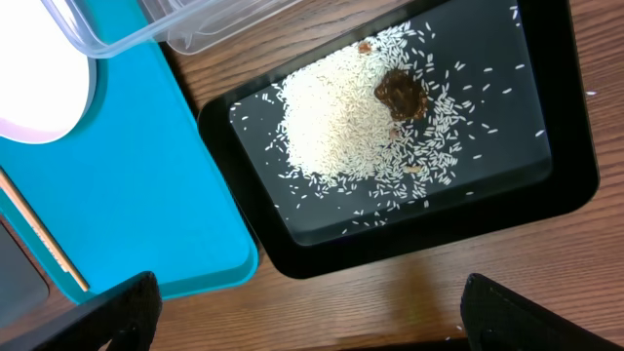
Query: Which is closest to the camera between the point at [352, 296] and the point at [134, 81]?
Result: The point at [134, 81]
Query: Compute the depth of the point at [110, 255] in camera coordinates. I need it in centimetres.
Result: Approximately 39.9 centimeters
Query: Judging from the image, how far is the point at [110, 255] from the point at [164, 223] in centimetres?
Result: Approximately 10.4 centimeters
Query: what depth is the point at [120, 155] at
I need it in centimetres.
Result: Approximately 33.7 centimeters
